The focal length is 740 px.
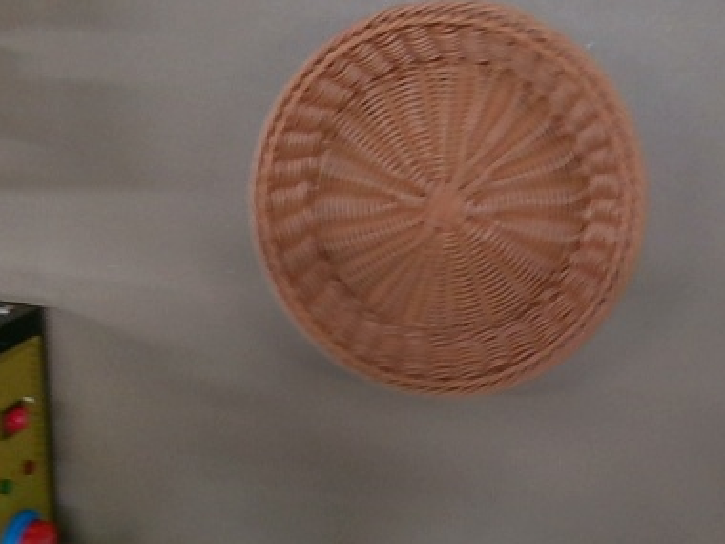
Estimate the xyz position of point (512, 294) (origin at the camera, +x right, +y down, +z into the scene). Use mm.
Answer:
(124, 19, 602)

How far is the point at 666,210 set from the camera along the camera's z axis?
1.912ft

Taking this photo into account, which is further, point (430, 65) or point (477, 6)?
point (430, 65)

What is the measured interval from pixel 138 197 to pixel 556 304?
1.181 ft

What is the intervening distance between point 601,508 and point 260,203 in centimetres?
40.6

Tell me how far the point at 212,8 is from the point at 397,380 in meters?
0.325

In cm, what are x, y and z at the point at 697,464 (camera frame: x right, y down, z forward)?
(29.8, 17.1, 62.5)

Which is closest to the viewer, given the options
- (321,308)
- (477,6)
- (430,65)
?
(477,6)

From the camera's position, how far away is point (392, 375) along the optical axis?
60.0 cm

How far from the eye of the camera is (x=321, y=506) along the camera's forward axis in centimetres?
69.0

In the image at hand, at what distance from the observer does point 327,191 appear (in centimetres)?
61.1

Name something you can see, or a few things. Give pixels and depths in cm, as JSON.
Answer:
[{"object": "basket", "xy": [447, 197], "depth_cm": 59.5}, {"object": "red button", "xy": [16, 420], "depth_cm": 64.9}]

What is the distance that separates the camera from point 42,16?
2.057 ft

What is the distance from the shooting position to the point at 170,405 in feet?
2.260

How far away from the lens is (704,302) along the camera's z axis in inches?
23.38

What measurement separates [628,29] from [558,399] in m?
0.303

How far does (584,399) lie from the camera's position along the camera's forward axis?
62.8 cm

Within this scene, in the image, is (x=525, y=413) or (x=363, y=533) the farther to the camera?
(x=363, y=533)
